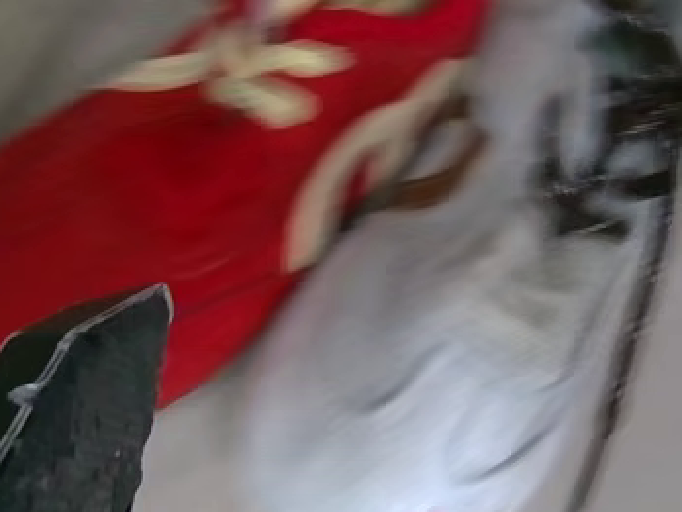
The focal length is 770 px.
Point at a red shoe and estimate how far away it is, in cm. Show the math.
Pixel: (204, 175)
Endpoints: (158, 59), (316, 257)
Size in pixels = sqrt((316 - 158)^2 + (257 - 59)^2) = 253 px
Physical size ≈ 5.2 cm
Depth = focal length * physical size / size in pixels = 770 * 5.2 / 253 = 15.8 cm
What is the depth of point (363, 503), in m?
0.15
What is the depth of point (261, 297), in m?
0.17
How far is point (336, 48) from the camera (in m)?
0.17
